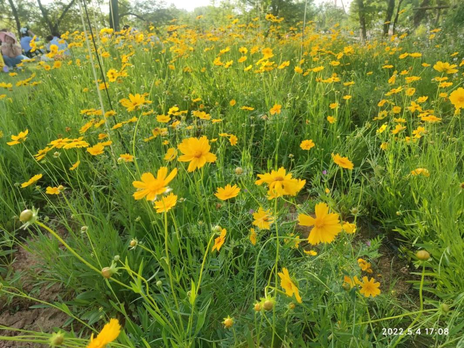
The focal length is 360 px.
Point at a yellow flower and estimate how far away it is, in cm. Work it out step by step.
Pixel: (280, 182)
Edges: (257, 180), (302, 187)
Apparent size = sqrt((302 - 257)**2 + (187 - 180)**2) = 46 px
Actual size ~ 6.0 cm
Depth = focal length * actual size / apparent size = 360 * 6.0 / 46 = 47.0 cm
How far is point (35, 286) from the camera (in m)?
0.600
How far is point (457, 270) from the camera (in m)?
0.512
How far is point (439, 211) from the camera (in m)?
0.552
